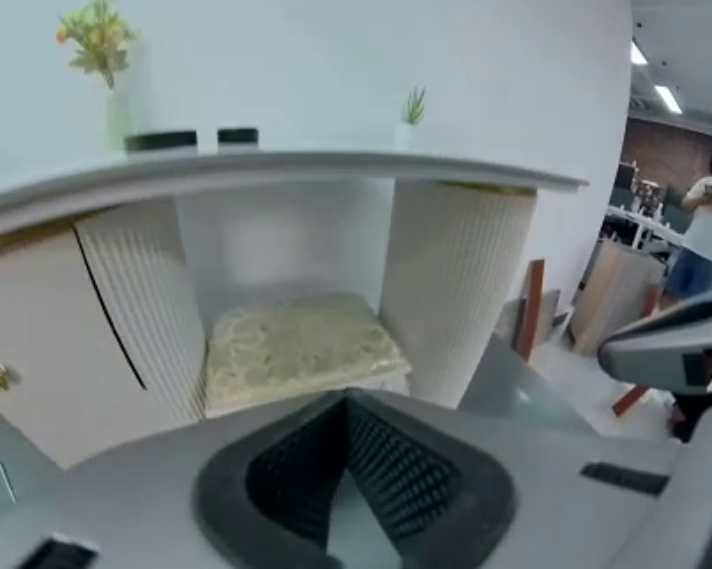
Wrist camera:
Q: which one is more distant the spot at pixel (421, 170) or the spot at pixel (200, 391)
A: the spot at pixel (200, 391)
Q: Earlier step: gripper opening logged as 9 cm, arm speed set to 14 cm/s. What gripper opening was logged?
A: The logged gripper opening was 9 cm.
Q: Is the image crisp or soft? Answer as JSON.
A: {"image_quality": "soft"}
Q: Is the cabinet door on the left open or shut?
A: The cabinet door on the left is shut.
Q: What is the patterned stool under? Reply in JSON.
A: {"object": "patterned stool", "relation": "under", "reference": "white tabletop"}
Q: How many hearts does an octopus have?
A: An octopus has three hearts.
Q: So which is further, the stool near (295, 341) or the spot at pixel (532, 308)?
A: the spot at pixel (532, 308)
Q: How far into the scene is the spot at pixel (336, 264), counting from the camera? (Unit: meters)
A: ~0.809 metres
